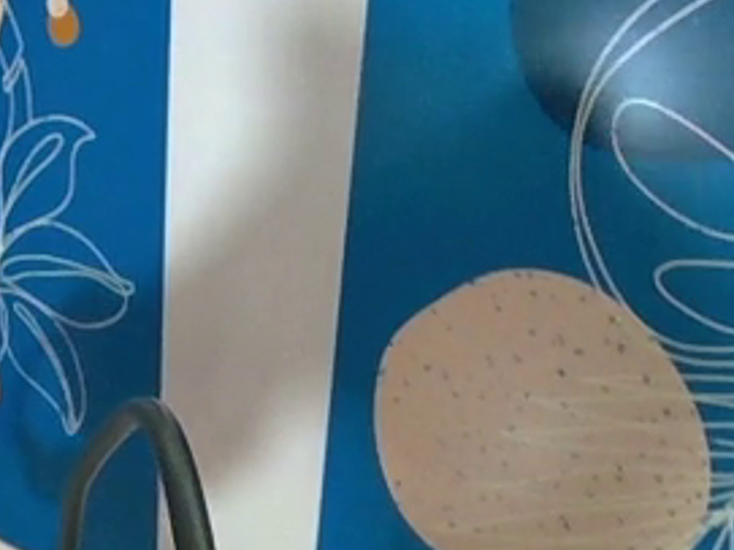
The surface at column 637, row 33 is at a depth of forty-seven centimetres.
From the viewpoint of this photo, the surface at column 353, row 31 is fifty-four centimetres away.
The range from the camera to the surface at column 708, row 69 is forty-six centimetres.
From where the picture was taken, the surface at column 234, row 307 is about sixty-one centimetres away.
